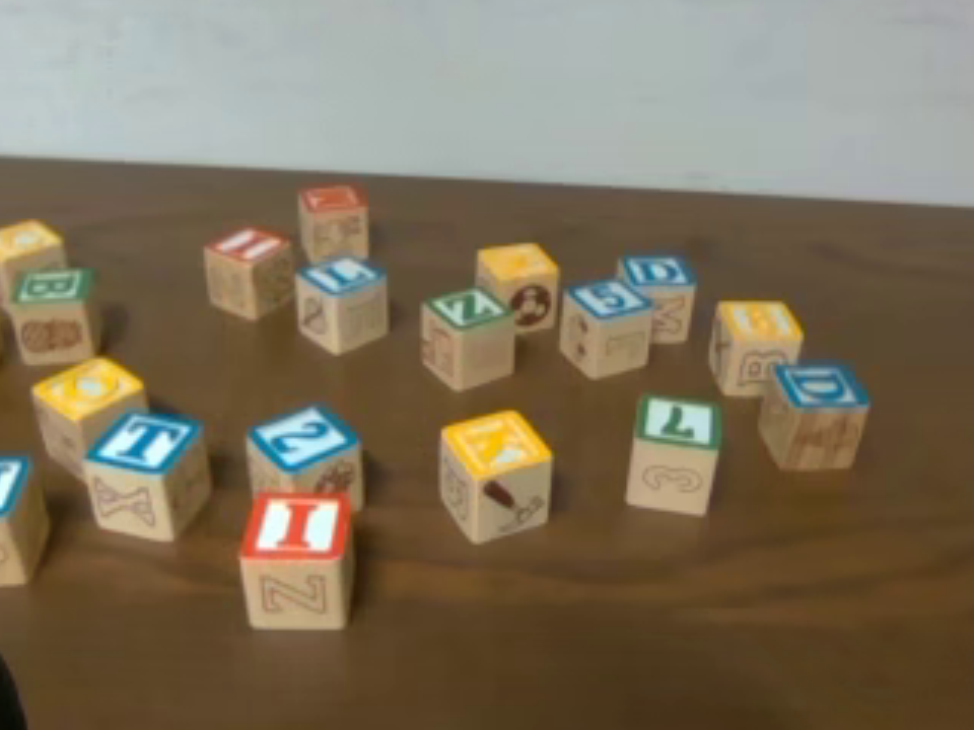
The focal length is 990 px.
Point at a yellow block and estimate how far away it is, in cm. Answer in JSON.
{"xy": [497, 442], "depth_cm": 33.7}
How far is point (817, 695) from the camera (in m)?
0.291
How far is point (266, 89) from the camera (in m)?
0.580
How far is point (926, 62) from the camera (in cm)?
55.9
